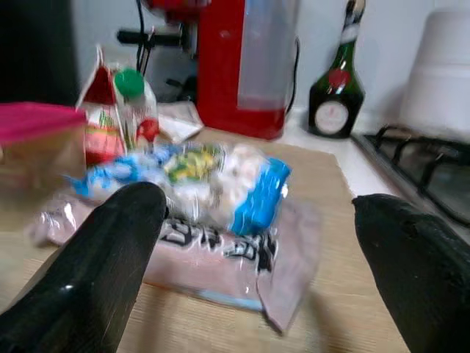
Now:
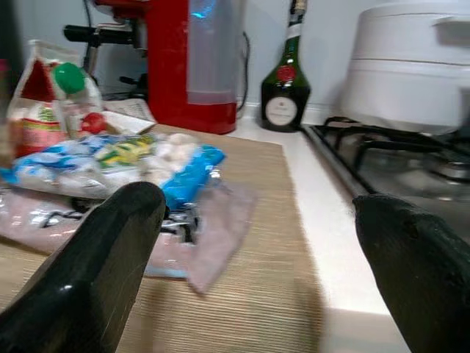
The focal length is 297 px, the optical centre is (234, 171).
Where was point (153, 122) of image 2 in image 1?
[201, 125]
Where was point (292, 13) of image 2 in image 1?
[349, 14]
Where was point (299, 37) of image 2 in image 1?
[355, 39]
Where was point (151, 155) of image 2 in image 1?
[219, 169]
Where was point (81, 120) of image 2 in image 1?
[138, 125]
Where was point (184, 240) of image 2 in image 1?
[258, 266]
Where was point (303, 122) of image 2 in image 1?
[354, 129]
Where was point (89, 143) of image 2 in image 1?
[157, 155]
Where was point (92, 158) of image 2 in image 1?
[161, 171]
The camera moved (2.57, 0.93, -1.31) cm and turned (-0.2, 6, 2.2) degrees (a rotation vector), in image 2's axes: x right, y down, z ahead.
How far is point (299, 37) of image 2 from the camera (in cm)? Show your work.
Match in image 1: (355, 39)
Lens distortion: small
With the camera's turn undone = (355, 39) rotated by (0.2, -6, -2.2) degrees = (315, 39)
Parallax in x = 315 - 299 = 16 px
Pixels from centre = 315 - 234 = 81 px
Depth = (focal length * move right - pixels from centre * move ahead) / parallax = (297 * 2.57 - 81 * (-1.31)) / 16 = (763.29 - (-106.11)) / 16 = 869.4 / 16 = 54.3 cm
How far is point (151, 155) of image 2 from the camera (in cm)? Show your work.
Match in image 1: (219, 169)
Lens distortion: small
With the camera's turn undone = (219, 169) rotated by (0.2, -6, -2.2) degrees = (187, 169)
Parallax in x = 187 - 151 = 36 px
Pixels from centre = 187 - 234 = -47 px
Depth = (focal length * move right - pixels from centre * move ahead) / parallax = (297 * 2.57 - (-47) * (-1.31)) / 36 = (763.29 - 61.57) / 36 = 701.72 / 36 = 19.5 cm
